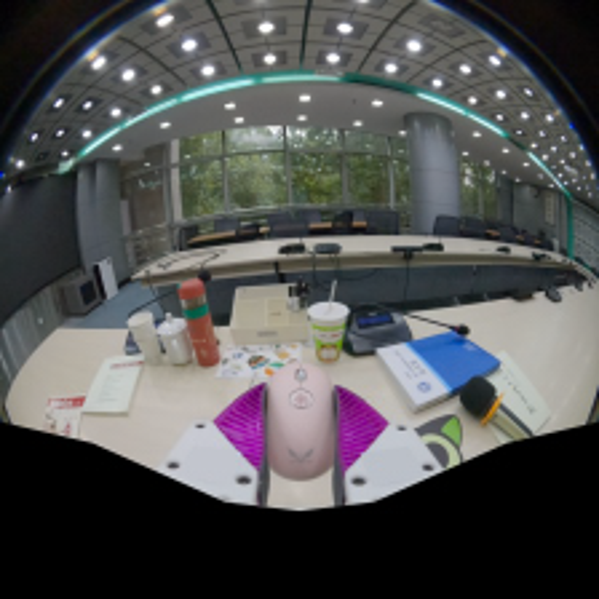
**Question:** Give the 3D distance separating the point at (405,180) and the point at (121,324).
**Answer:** 6.61m

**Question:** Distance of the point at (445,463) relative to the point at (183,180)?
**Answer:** 5.78m

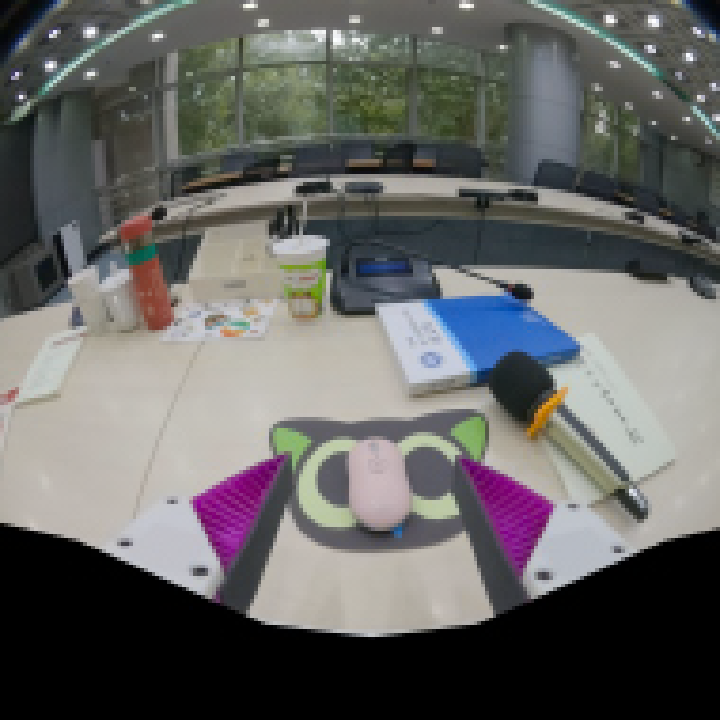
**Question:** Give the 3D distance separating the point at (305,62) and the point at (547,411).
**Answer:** 5.53m

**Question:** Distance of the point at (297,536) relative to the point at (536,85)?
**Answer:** 4.42m

